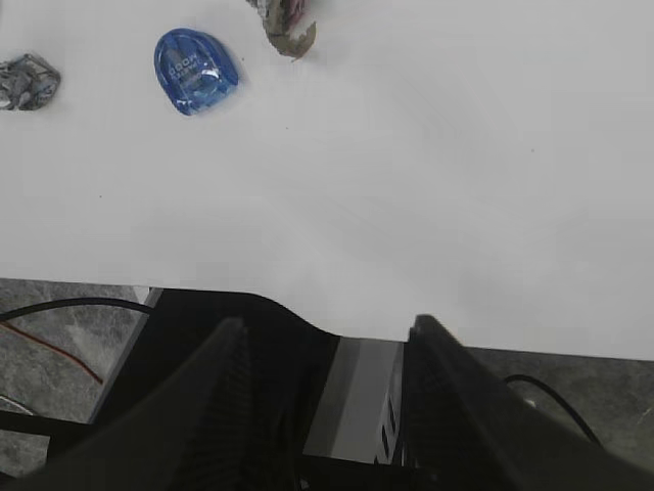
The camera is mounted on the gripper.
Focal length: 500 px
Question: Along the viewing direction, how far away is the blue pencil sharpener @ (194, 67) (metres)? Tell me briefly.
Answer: The distance between the lens and the blue pencil sharpener @ (194, 67) is 0.257 m.

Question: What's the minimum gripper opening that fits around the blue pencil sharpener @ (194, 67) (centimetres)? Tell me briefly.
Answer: A gripper closing on the blue pencil sharpener @ (194, 67) needs an opening of about 3.8 cm.

